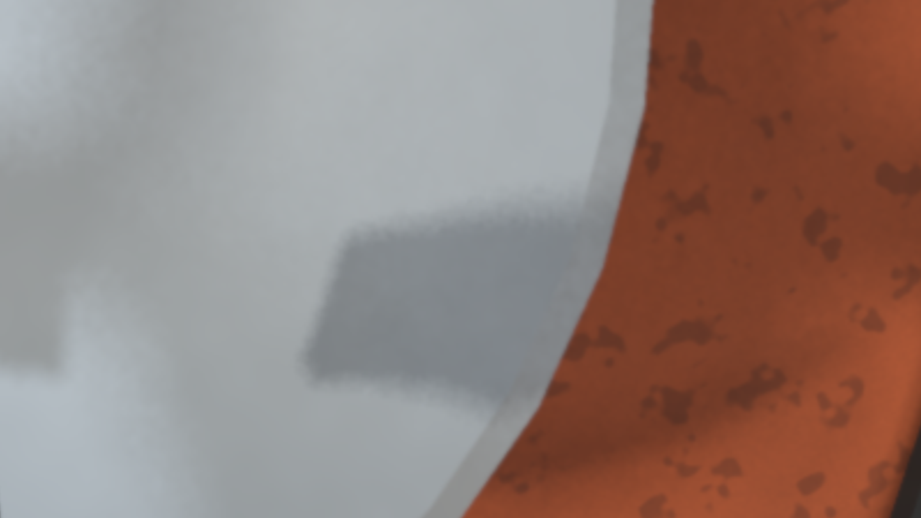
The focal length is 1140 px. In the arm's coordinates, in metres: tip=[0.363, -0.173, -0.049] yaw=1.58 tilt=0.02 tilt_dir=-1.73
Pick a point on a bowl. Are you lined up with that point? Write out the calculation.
Bowl: at (166, 180)
Spot straight below the gripper: (515, 330)
Error right in the picture ~ -0.041 m
Error up in the picture ~ 0.021 m
Picture right, in the arm's axes = (cos(yaw), sin(yaw)) = (cos(1.58), sin(1.58)) = (-0.009, 1.000)
Picture up, in the arm's axes = (-sin(yaw), cos(yaw)) = (-1.000, -0.009)
Move = error right * picture right + error up * picture up = -0.041 * (-0.009, 1.000) + 0.021 * (-1.000, -0.009) = (-0.021, -0.041) m
Goal = tip + move = (0.363, -0.173) + (-0.021, -0.041) = (0.342, -0.214) m
Distance to move = sqrt((-0.021)**2 + (-0.041)**2) = 0.046 m
Lined up (within 0.02 m)? 0.046 >= 0.02, so no
